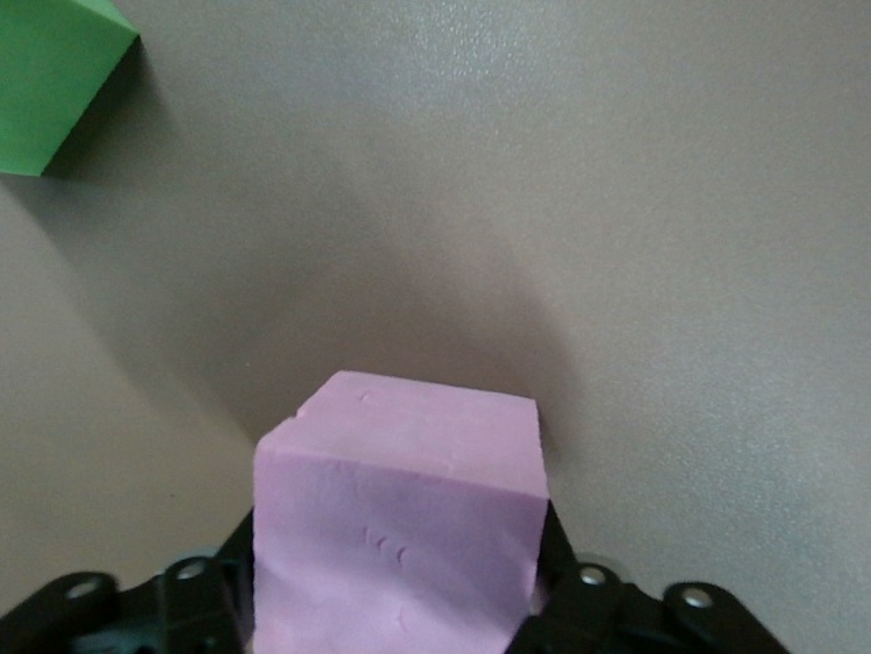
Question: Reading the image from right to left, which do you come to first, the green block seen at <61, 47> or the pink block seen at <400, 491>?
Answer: the pink block

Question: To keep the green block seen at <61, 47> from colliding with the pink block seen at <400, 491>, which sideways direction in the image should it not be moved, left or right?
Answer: right

